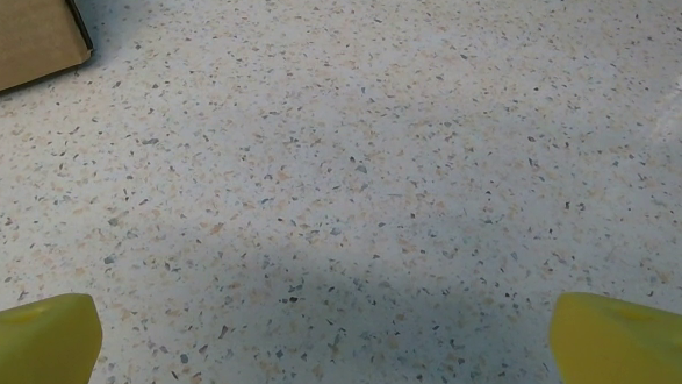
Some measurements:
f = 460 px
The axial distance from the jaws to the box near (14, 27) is 6 inches.
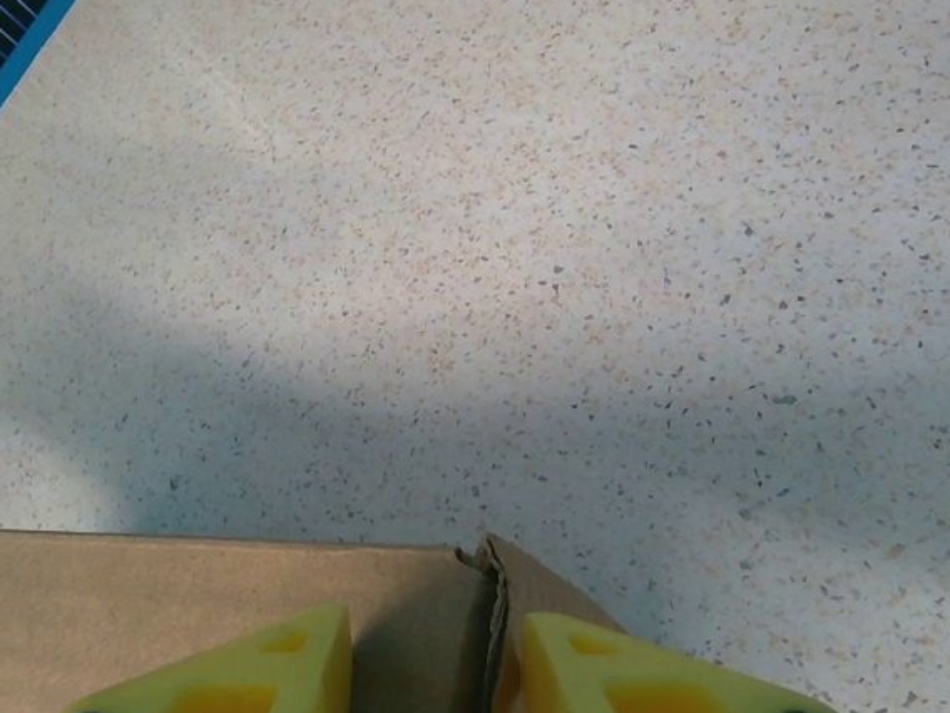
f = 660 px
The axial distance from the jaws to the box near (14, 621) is 1 inch.
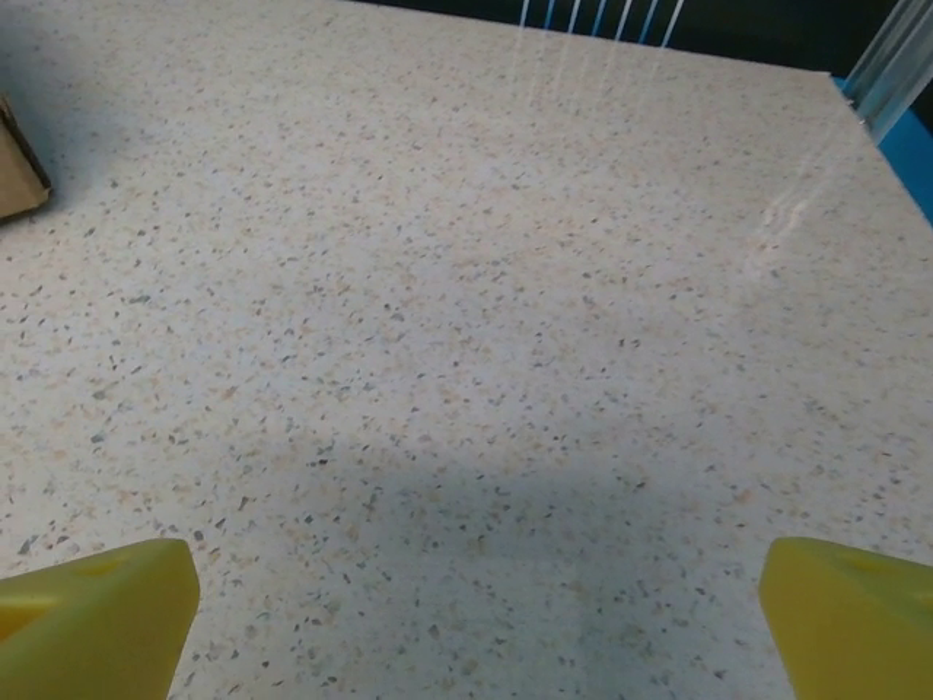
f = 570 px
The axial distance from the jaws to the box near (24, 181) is 7 inches.
